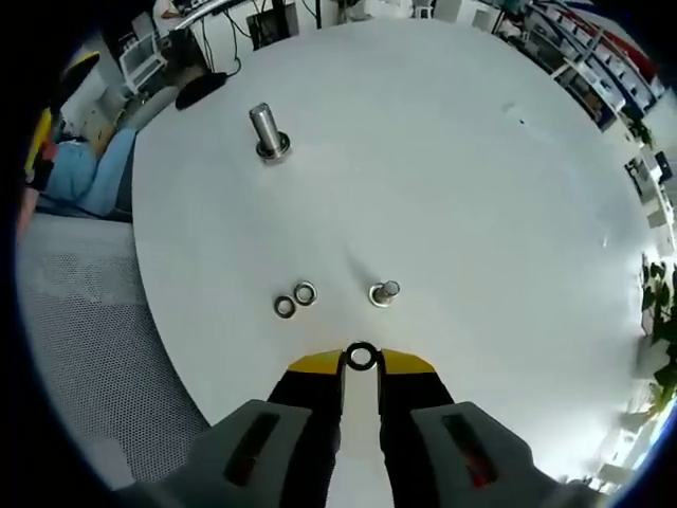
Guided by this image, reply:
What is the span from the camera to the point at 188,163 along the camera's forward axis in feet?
0.73

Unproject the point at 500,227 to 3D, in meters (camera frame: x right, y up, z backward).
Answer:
(0.159, 0.027, -0.204)

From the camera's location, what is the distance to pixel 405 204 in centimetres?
20.8

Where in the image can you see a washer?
[361, 357]

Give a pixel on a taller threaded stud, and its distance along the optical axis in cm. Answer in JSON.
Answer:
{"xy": [268, 132], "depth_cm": 17.7}

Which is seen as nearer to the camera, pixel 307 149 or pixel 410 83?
pixel 307 149

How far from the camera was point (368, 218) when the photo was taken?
8.03 inches

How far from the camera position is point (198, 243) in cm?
19.7

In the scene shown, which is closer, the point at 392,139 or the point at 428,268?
the point at 428,268

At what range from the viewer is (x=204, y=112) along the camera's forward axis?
251 mm

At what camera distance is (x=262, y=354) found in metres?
0.17

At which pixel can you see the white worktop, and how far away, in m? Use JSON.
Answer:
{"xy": [443, 180], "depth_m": 0.216}

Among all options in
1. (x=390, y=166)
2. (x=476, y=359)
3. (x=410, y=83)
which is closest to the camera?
(x=476, y=359)

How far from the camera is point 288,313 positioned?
180 millimetres

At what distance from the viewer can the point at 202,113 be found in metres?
0.25

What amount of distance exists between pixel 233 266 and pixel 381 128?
221 millimetres

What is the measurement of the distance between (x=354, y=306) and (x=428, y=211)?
0.11 metres

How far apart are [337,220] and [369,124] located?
13.1 centimetres

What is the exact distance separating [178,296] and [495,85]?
0.62 metres

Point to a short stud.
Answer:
(384,291)

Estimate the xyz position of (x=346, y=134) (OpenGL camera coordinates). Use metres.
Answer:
(-0.009, 0.134, -0.229)
